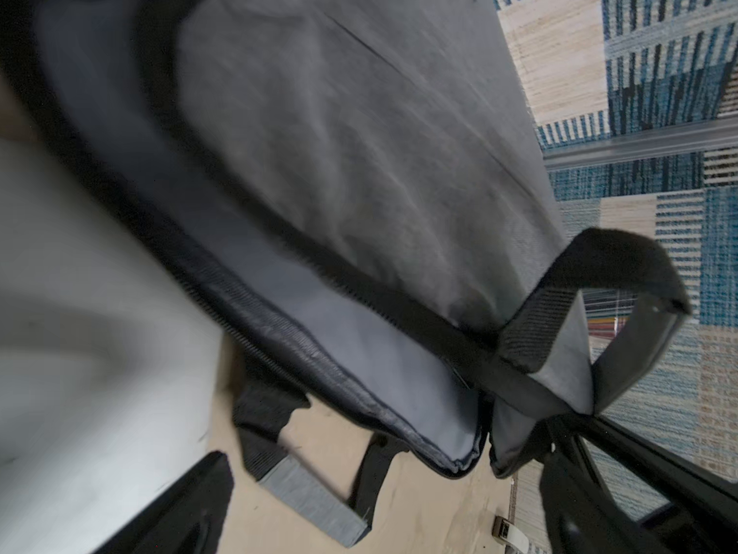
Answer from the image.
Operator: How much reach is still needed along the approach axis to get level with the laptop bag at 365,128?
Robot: The laptop bag at 365,128 is 59 millimeters ahead.
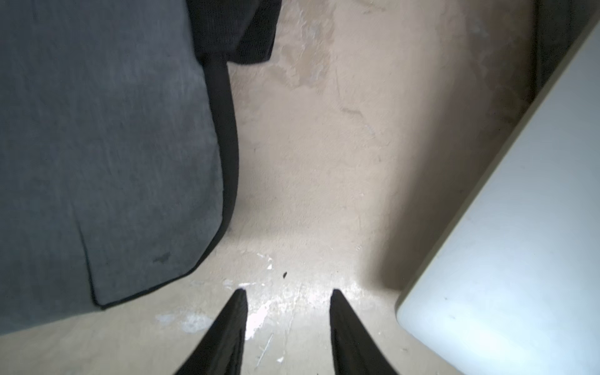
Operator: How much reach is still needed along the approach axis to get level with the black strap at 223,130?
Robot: The black strap at 223,130 is 64 millimeters ahead.
